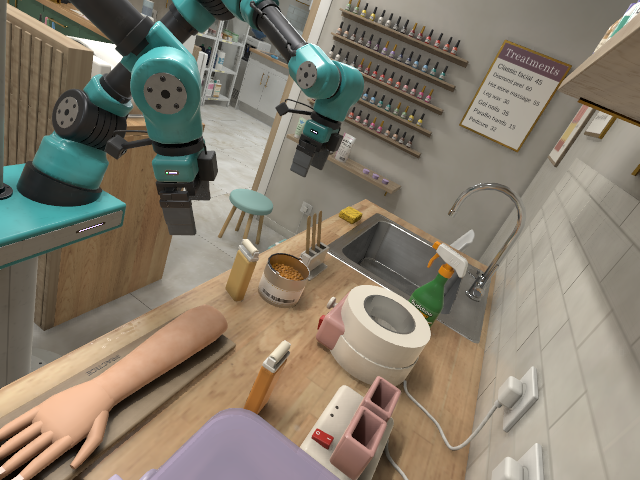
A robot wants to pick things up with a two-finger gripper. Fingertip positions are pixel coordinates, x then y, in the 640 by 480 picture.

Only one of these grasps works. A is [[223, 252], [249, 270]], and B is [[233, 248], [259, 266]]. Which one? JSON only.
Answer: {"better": "B", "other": "misses"}

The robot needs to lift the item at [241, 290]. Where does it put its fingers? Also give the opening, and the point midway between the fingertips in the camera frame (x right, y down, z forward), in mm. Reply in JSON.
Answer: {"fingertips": [[231, 248], [261, 267]], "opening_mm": 77, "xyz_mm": [-151, 36, 810]}

